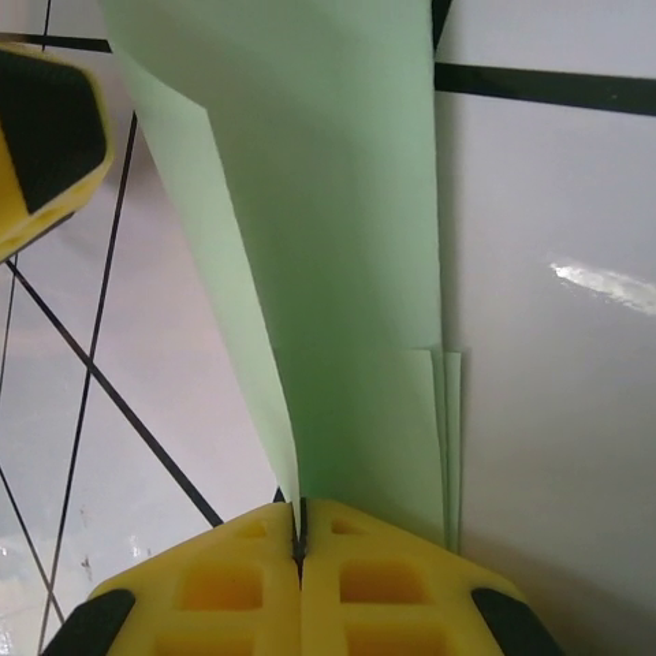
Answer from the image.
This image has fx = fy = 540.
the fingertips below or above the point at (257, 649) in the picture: above
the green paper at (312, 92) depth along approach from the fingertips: 1.3 in
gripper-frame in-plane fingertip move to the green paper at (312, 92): right 0.1 in; up 2.7 in
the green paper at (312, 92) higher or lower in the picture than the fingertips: higher
